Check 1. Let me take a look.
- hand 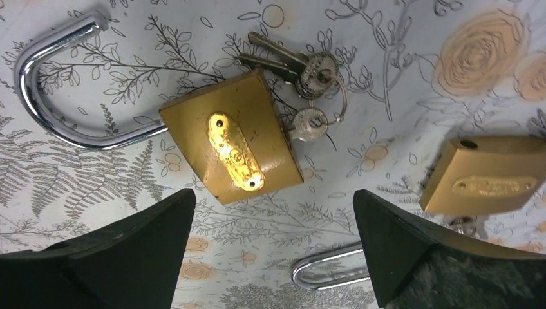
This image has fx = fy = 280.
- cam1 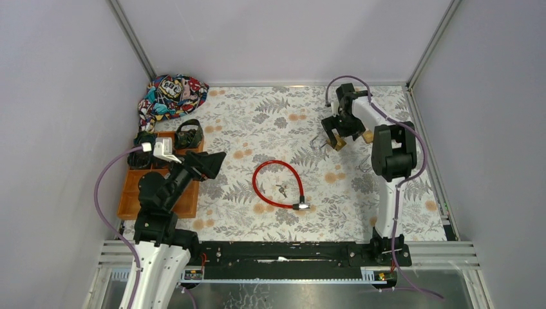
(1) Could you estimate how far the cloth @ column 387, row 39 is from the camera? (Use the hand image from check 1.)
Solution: 12.1 centimeters
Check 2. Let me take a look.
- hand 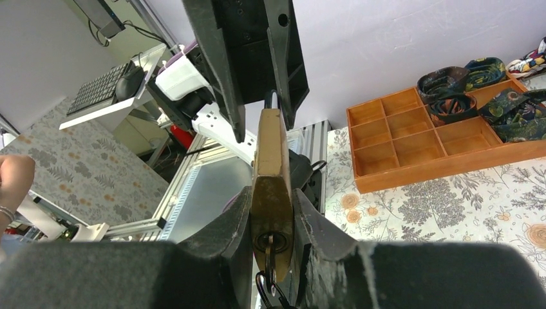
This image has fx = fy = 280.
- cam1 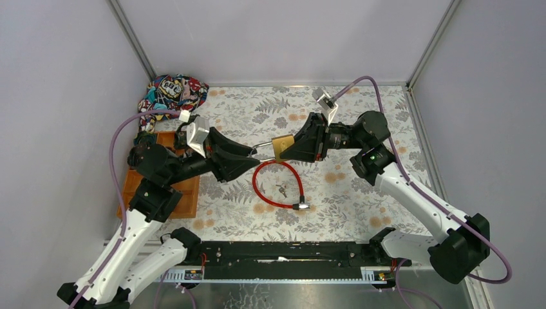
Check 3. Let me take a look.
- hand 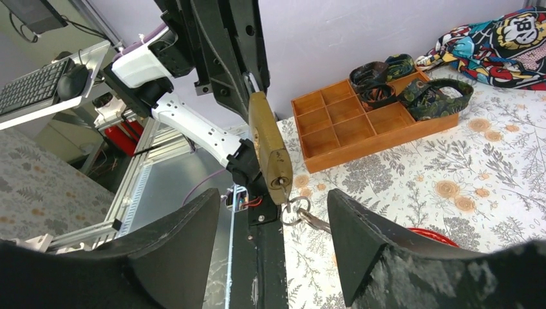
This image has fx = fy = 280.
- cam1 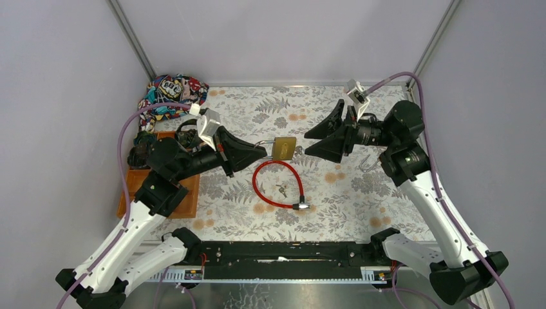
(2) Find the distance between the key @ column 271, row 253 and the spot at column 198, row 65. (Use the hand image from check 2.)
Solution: 34.1 centimeters
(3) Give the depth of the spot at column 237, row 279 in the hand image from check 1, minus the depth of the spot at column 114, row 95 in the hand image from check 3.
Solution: -112.2 centimeters
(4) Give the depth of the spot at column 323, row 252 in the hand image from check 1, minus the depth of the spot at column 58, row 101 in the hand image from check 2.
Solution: -172.8 centimeters
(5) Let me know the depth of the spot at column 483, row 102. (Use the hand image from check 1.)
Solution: 14.3 centimeters
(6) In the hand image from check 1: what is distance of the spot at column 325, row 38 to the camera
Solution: 12.0 centimeters
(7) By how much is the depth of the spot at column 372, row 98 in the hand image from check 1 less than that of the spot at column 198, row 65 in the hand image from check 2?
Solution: 24.4 centimeters
